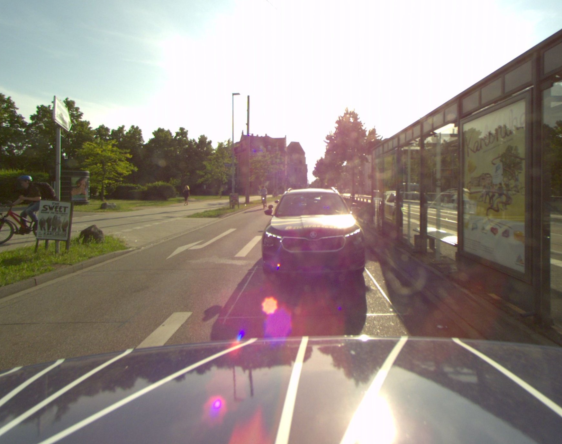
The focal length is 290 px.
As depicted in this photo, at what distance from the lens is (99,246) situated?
26.8ft

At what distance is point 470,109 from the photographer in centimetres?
338

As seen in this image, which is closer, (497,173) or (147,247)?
(497,173)

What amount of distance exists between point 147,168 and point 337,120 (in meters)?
40.8

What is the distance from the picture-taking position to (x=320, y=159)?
110ft

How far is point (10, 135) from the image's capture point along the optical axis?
36.2 meters

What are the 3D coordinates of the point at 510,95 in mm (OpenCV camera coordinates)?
(2294, -1251, 2612)

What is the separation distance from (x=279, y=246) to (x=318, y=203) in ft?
6.09

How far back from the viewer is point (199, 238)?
10.5 metres

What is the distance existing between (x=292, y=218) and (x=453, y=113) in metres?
3.93

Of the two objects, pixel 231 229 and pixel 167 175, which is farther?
pixel 167 175

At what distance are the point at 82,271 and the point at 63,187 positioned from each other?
19.8m

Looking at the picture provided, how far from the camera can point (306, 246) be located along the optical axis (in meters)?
4.38

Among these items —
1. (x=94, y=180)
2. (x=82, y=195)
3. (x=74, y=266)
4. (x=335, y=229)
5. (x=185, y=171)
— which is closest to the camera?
(x=335, y=229)

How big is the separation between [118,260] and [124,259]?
0.24 m

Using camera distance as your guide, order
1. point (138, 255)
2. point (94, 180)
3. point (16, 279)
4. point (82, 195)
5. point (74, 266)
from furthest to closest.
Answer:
point (94, 180) > point (82, 195) > point (138, 255) > point (74, 266) > point (16, 279)

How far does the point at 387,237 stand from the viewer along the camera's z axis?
7.27 m

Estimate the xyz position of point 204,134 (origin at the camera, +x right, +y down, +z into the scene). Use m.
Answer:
(-15.59, -18.39, 61.36)

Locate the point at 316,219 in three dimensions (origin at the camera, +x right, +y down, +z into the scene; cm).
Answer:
(84, -8, 658)

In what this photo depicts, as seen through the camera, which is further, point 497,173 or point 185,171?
point 185,171

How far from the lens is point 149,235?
1108 centimetres

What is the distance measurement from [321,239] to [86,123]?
1952 inches

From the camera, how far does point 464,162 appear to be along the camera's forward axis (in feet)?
11.8
